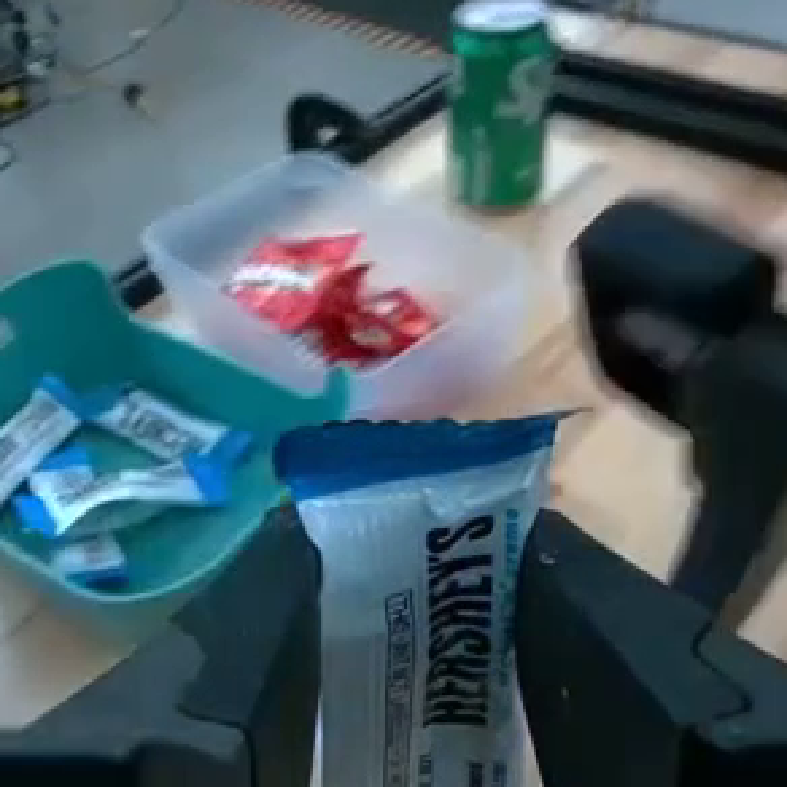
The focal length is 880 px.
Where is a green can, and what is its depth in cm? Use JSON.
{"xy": [505, 52], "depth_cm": 50.7}
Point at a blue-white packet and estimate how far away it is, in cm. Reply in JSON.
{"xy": [122, 411], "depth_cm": 45.2}
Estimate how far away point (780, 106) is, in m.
0.621
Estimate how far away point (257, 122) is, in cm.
265.1
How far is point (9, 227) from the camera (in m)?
2.325
